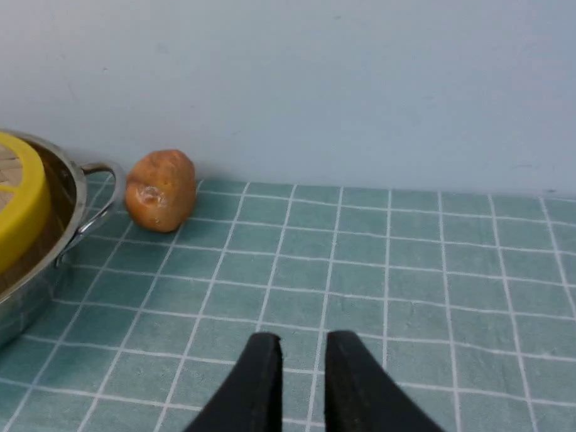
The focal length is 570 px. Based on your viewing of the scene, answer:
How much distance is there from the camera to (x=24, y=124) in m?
0.57

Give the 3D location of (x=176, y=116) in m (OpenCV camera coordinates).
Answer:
(-0.107, -0.095, 0.547)

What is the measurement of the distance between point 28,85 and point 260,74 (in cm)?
22.6

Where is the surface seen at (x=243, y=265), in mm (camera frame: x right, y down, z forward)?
(-38, 42, 482)

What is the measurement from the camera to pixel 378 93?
0.50 m

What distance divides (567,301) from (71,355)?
14.88 inches

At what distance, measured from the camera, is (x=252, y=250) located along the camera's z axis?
1.633 ft

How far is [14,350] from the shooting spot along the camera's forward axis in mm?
407

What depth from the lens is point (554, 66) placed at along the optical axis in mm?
471

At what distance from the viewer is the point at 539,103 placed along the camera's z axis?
494 mm

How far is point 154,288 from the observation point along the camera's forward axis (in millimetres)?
458

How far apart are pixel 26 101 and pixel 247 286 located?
0.964 feet

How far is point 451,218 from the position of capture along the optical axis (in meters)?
0.53

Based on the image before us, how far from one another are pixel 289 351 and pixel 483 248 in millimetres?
204

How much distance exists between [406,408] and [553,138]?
493 mm

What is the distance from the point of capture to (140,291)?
0.46m

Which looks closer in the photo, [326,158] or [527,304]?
[527,304]

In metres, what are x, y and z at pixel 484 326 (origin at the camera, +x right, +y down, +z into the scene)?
(0.147, 0.083, 0.429)

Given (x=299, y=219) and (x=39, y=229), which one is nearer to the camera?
(x=39, y=229)

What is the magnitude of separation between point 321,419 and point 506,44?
0.32 meters
